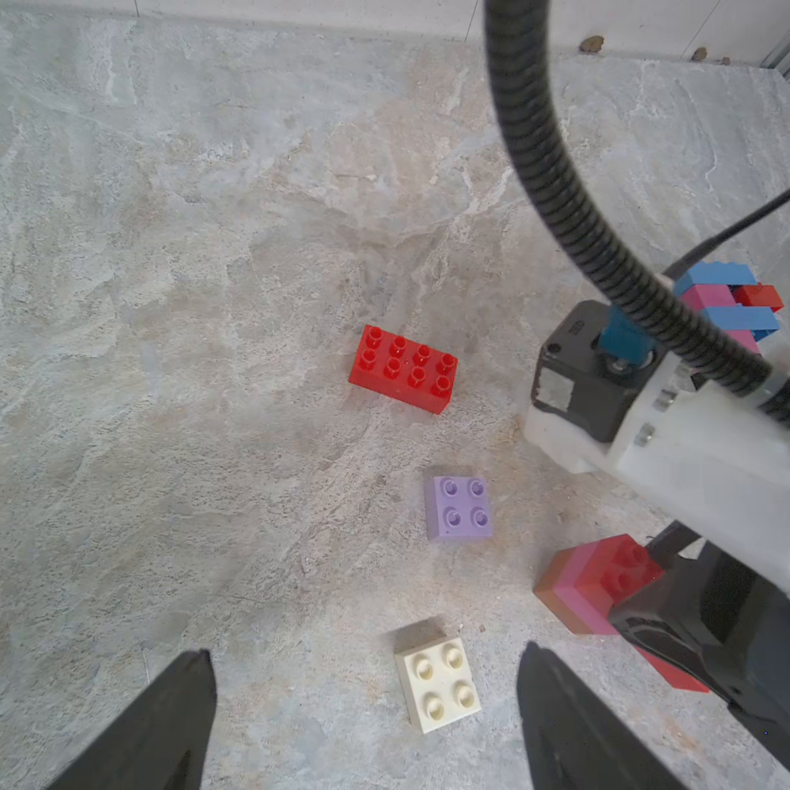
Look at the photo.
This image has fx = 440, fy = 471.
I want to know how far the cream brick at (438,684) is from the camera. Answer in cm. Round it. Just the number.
21
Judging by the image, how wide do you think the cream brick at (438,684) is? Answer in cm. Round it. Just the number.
3
